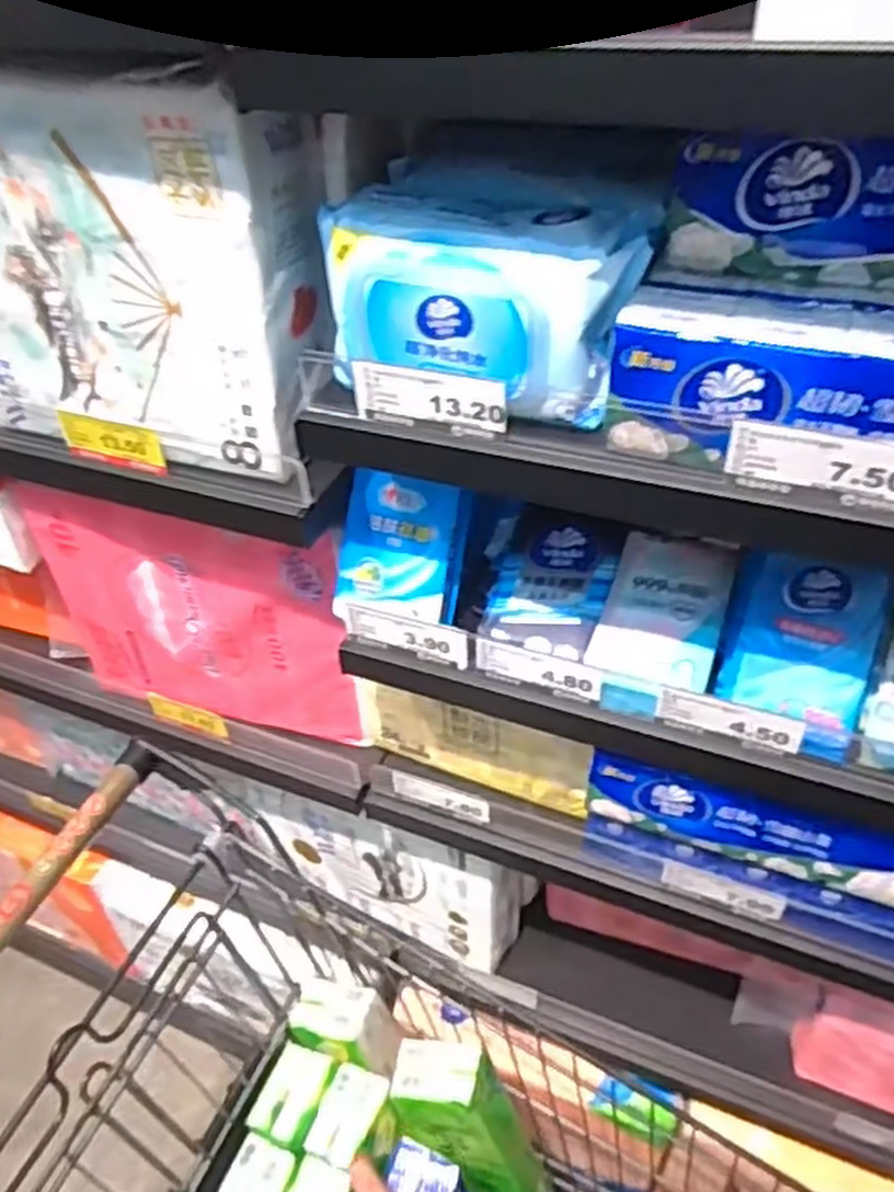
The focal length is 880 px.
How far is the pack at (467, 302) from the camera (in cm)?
49.6
